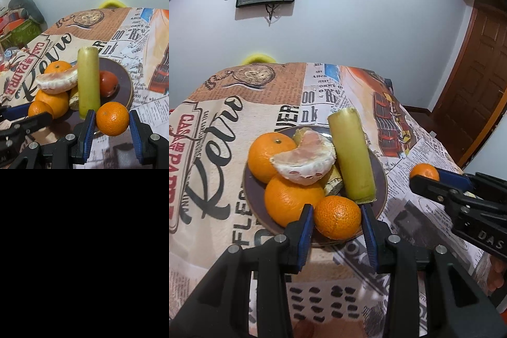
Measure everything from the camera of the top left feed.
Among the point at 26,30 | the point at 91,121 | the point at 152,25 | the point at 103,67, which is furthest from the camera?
the point at 26,30

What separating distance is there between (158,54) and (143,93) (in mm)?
122

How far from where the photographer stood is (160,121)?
161mm

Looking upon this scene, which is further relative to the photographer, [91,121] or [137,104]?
[137,104]

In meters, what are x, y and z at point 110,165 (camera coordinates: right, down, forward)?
(0.031, 0.115, 0.145)

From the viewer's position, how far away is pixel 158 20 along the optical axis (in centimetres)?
33.0

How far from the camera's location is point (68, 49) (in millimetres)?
388

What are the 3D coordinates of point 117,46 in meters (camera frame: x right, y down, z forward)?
(0.088, -0.105, 0.323)

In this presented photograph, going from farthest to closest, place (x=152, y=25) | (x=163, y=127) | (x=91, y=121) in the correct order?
(x=152, y=25)
(x=163, y=127)
(x=91, y=121)

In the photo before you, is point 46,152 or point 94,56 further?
point 94,56

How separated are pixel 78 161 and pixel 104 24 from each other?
0.46 m

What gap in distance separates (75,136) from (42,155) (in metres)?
0.03

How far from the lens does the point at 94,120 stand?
112 millimetres

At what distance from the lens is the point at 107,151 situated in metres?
0.16

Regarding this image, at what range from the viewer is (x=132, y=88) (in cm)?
20.2

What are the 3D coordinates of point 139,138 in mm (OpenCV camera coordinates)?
(36, 37, 73)

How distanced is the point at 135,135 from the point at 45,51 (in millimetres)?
425

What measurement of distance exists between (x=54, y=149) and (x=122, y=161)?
0.402 feet

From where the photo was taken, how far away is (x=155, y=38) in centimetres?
28.4

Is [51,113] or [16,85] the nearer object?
[51,113]

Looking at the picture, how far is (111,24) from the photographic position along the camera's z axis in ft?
1.37

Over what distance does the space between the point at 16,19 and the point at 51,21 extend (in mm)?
471

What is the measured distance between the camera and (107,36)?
1.244ft
